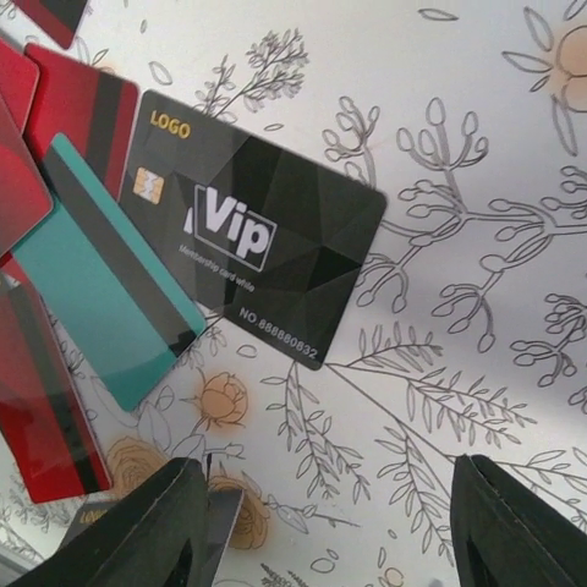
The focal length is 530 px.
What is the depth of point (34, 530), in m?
0.228
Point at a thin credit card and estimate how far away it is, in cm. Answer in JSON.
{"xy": [87, 259], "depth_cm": 18.2}
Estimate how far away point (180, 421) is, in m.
0.177
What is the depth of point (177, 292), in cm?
16.7
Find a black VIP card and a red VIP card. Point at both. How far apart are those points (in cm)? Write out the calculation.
Black VIP card: at (256, 223), depth ~ 15.0 cm
Red VIP card: at (87, 100), depth ~ 16.9 cm
Gap in the image plane ~ 7.2 cm
Depth gap = 16.9 - 15.0 = 1.9 cm
Distance = sqrt(gap in the image plane**2 + depth gap**2) = sqrt(7.2**2 + 1.9**2) = 7.4 cm
